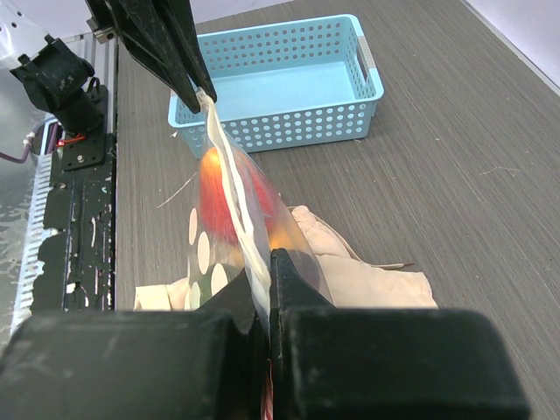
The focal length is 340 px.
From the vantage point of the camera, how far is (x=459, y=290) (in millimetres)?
395

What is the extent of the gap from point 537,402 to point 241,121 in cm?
45.2

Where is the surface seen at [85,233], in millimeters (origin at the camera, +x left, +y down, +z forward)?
(273, 28, 490)

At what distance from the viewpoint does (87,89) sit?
64.5cm

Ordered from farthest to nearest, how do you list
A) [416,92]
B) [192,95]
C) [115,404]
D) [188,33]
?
1. [416,92]
2. [192,95]
3. [188,33]
4. [115,404]

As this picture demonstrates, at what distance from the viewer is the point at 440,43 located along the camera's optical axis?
624 mm

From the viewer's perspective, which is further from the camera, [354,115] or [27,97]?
[27,97]

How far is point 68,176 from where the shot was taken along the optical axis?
0.546 metres

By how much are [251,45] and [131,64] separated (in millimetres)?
272

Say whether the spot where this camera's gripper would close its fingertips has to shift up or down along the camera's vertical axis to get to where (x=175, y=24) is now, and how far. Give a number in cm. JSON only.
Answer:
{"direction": "up", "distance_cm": 15.2}

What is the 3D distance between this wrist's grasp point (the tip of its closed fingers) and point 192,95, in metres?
0.174

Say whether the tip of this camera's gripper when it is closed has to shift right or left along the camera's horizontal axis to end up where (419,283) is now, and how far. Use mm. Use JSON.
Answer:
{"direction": "right", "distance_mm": 165}

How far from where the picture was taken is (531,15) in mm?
576

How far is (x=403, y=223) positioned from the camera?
0.446 m

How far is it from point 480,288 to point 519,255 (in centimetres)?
6.8

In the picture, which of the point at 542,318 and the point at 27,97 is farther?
the point at 27,97

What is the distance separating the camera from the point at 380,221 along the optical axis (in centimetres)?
45.1

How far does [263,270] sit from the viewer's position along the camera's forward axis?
0.112 metres

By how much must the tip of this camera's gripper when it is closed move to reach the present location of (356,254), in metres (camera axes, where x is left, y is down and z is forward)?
(-0.104, 0.033, 0.282)

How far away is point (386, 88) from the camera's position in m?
0.577

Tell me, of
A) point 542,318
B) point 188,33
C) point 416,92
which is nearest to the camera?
point 188,33

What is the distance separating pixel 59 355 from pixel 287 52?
0.642 meters

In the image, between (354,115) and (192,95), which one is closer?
(192,95)

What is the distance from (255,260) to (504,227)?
0.429m

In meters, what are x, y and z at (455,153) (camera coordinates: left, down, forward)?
(-0.261, -0.088, 0.495)

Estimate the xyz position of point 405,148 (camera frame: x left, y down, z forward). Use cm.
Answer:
(-19.4, -9.8, 50.9)

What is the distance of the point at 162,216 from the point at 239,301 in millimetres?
433
